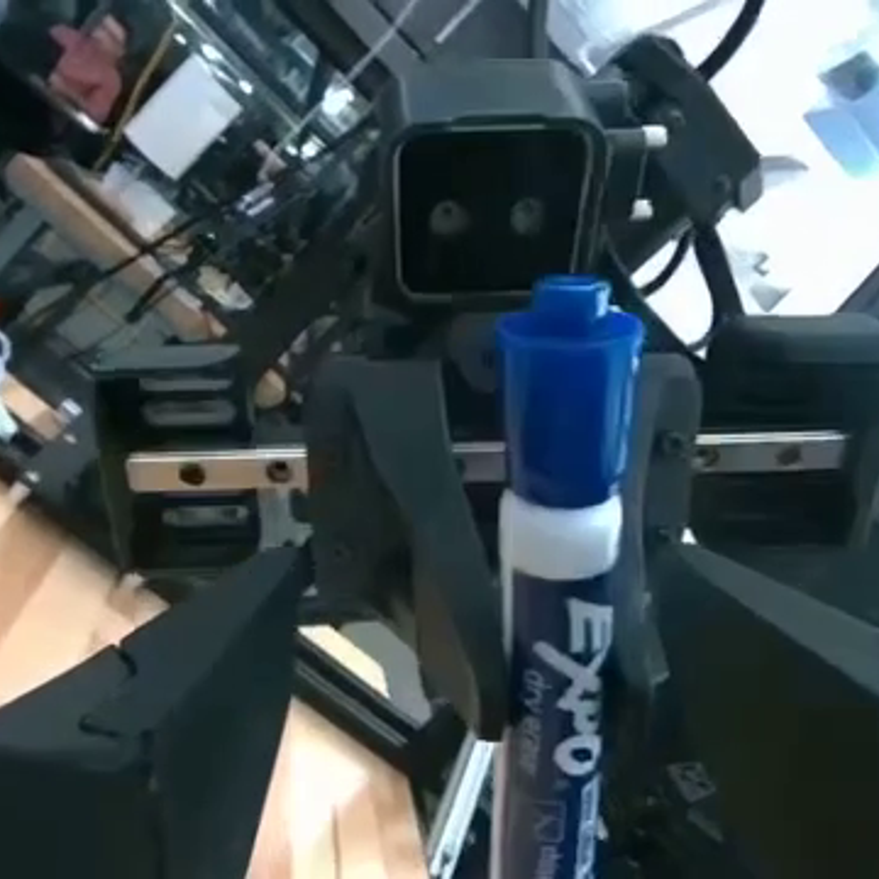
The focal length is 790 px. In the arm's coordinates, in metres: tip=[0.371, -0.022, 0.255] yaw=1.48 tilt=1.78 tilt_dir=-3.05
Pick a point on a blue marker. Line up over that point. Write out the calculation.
Blue marker: pixel (567, 340)
Spot straight below the gripper: (486, 584)
Offset right in the picture ≈ -0.014 m (measured in the arm's xy plane; from this camera angle, the point appears right of the landing spot)
Offset up in the picture ≈ -0.004 m
Picture right, in the arm's axes = (cos(yaw), sin(yaw)) = (cos(1.48), sin(1.48)) = (0.091, 0.996)
Picture up, in the arm's axes = (-sin(yaw), cos(yaw)) = (-0.996, 0.091)
Move = offset right × picture right + offset up × picture up = -0.014 × (0.091, 0.996) + (-0.004) × (-0.996, 0.091) = (0.003, -0.014) m
Target = tip + move = (0.371, -0.022) + (0.003, -0.014) = (0.374, -0.036) m
Length of the move = √(0.003² + (-0.014)²) = 0.014 m
Lined up before moving (within 0.02 m)? 0.014 < 0.02, so yes
